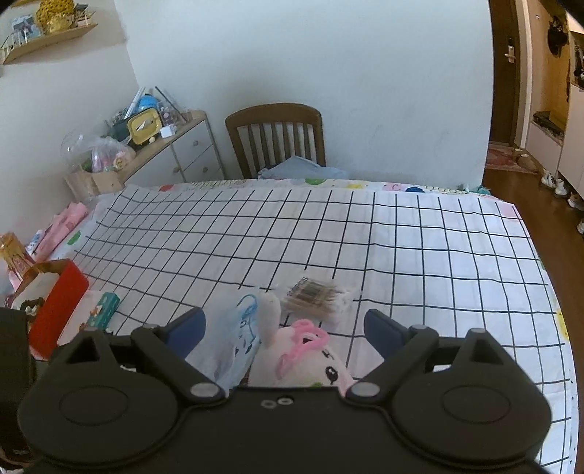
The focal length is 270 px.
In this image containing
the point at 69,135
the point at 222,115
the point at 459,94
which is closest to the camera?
the point at 69,135

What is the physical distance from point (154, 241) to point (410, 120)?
3.400ft

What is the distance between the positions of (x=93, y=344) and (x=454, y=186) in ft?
4.496

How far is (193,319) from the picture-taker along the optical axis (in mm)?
113

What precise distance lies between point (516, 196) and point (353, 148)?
1.529 meters

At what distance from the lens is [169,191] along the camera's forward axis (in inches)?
24.58

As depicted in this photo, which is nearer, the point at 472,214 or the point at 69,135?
the point at 472,214

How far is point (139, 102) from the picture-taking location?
1010 millimetres

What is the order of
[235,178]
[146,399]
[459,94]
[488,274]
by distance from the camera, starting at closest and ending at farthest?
1. [146,399]
2. [488,274]
3. [459,94]
4. [235,178]

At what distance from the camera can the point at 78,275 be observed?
15.63 inches

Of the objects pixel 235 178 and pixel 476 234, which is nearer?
pixel 476 234

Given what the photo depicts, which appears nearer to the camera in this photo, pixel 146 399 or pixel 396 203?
pixel 146 399

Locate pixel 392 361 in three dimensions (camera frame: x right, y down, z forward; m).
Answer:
(0.030, 0.032, 0.067)

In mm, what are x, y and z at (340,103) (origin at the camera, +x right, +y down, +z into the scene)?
(225, -595, 985)

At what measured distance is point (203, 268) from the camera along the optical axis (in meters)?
0.394

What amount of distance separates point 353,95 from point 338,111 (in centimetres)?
9.6

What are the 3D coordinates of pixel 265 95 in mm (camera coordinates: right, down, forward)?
(-85, -655, 1032)

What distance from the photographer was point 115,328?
33.2 centimetres

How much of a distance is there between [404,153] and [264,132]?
2.026 ft

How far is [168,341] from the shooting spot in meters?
0.092

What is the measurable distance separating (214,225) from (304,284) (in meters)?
0.235

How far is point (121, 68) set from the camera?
933mm

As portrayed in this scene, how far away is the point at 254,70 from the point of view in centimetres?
95.9
